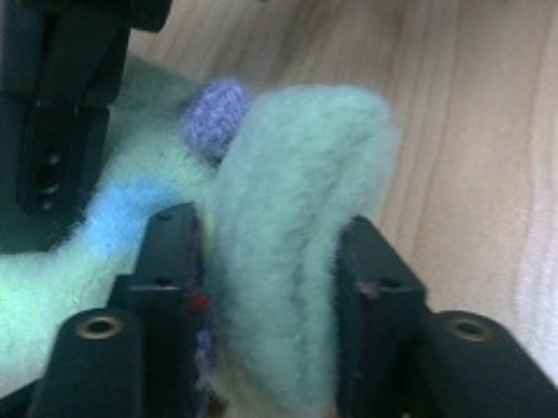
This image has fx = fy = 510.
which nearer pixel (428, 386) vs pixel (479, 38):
Pixel (428, 386).
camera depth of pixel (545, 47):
0.146 m.
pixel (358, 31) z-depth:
0.164 m.
